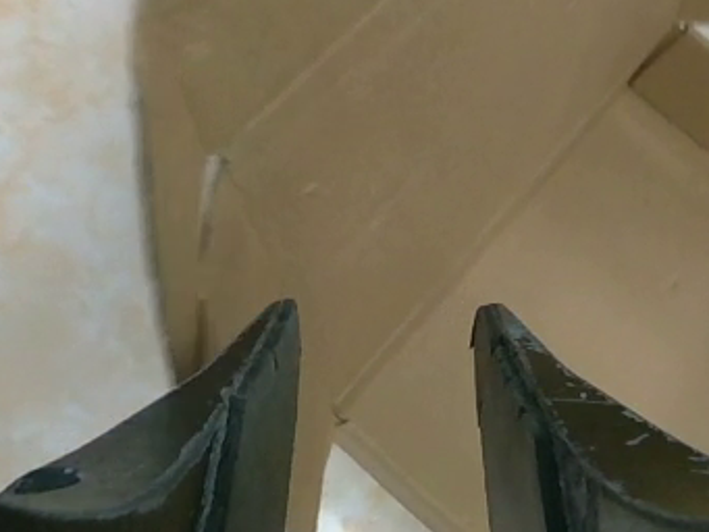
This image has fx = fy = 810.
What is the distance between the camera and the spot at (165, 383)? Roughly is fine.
Roughly 38 centimetres.

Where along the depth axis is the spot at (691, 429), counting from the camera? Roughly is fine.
That's 41 centimetres.

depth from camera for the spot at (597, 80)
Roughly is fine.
About 38 centimetres from the camera.

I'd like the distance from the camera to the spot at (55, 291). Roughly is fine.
That's 38 centimetres.

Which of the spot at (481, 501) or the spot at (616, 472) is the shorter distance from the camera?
The spot at (616, 472) is closer.

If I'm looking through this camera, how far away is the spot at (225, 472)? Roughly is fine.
Looks like 9 centimetres.

